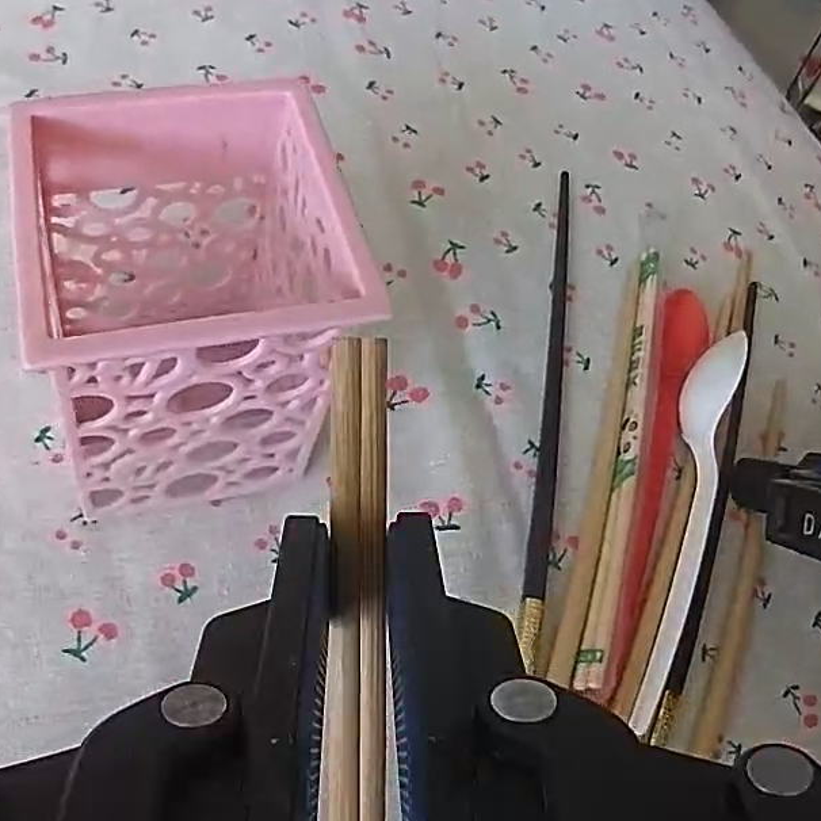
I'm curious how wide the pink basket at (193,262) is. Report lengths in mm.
77 millimeters
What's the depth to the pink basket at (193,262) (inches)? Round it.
10 inches
